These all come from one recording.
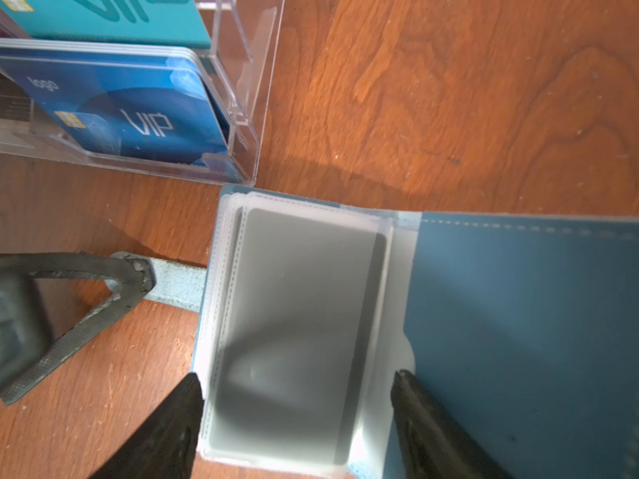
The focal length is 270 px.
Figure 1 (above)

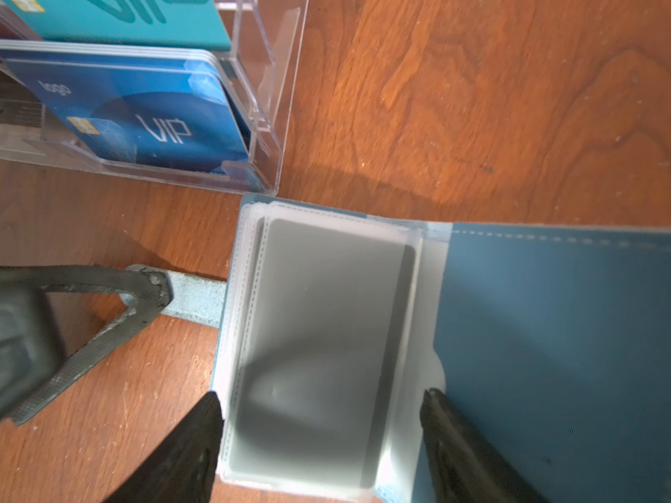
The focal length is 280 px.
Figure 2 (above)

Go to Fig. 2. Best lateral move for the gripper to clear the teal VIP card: right.
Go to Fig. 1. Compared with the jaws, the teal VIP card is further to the left in the image.
